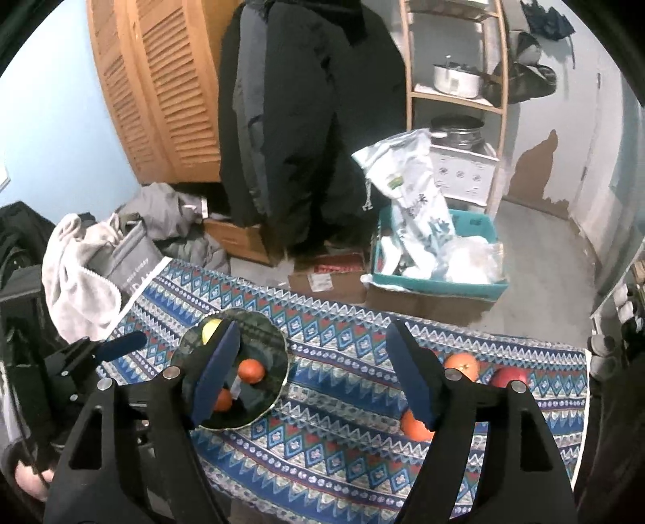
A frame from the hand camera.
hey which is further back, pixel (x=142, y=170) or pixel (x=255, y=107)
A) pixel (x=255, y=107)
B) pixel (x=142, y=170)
B) pixel (x=142, y=170)
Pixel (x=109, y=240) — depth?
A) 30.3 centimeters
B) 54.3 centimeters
B) 54.3 centimeters
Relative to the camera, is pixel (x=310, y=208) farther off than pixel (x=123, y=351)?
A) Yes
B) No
A) Yes
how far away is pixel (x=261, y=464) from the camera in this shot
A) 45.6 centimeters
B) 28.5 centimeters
B) 28.5 centimeters
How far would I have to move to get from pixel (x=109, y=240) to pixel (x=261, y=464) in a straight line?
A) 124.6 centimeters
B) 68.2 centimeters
B) 68.2 centimeters
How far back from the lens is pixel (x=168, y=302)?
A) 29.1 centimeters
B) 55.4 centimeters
B) 55.4 centimeters
